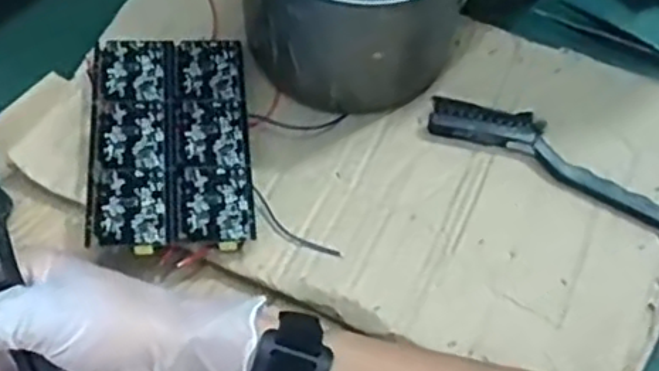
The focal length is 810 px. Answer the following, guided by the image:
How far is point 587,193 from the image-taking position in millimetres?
496

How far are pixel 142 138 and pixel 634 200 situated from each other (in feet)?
0.974

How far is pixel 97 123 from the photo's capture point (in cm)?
48.9

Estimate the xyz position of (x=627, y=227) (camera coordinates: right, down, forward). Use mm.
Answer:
(180, 25, 483)

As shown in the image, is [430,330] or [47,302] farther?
[430,330]

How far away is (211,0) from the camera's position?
56.7cm

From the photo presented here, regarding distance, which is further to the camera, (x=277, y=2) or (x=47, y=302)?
(x=277, y=2)

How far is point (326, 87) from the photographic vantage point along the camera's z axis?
50.4cm

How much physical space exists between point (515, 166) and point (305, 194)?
133mm

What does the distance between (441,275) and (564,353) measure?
82mm

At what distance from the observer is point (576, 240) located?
478 mm

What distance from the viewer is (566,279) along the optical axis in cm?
46.5

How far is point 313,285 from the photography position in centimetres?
45.0

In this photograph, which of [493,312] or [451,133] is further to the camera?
[451,133]

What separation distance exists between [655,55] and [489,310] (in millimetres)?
231

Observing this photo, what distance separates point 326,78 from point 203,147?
0.085 meters

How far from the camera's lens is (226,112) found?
503 millimetres

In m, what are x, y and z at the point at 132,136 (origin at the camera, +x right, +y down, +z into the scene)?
(-0.116, -0.028, 0.486)

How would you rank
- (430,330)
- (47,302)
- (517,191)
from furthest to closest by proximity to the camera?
(517,191) > (430,330) > (47,302)

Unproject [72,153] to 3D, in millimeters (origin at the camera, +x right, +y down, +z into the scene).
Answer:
(-155, -19, 498)

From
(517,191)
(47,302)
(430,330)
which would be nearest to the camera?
(47,302)

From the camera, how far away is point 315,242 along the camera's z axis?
0.468 metres

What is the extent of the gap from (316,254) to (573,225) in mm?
157
